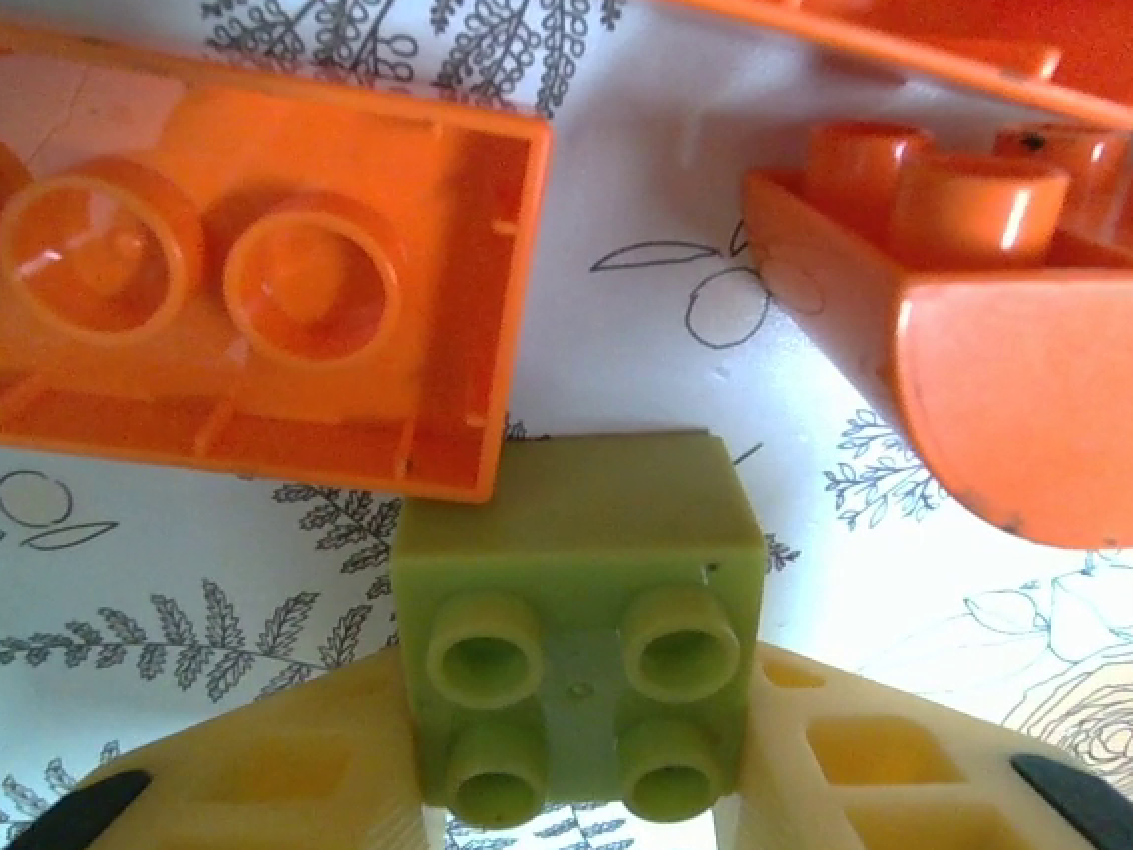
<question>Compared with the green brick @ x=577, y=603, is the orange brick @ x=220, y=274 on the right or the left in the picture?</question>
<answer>Left</answer>
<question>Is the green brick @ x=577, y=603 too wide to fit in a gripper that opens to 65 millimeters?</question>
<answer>No</answer>
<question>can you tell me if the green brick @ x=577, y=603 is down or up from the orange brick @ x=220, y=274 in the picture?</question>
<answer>Down</answer>
